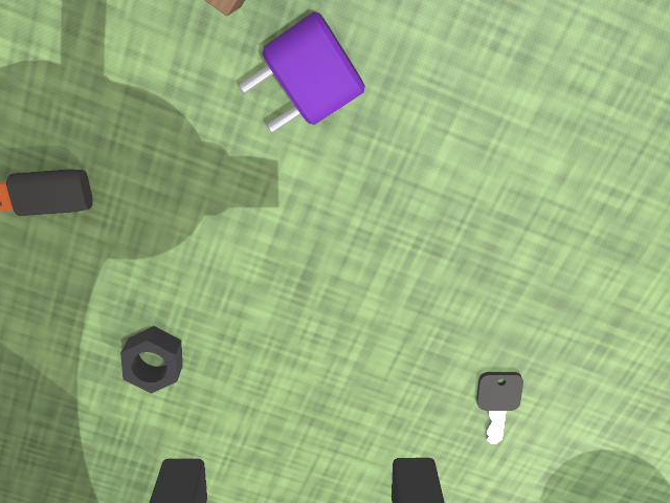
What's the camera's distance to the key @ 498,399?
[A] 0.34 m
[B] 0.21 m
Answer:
A
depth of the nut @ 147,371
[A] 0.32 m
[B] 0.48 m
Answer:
A
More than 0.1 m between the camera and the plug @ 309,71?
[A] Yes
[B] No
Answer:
A
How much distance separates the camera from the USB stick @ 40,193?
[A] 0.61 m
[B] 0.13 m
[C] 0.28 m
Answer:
C
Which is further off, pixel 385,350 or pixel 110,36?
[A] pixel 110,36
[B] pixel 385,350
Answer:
B
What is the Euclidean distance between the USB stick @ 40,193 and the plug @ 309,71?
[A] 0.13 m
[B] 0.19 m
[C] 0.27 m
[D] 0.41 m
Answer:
A
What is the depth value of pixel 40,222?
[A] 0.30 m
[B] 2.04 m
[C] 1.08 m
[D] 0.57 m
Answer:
A
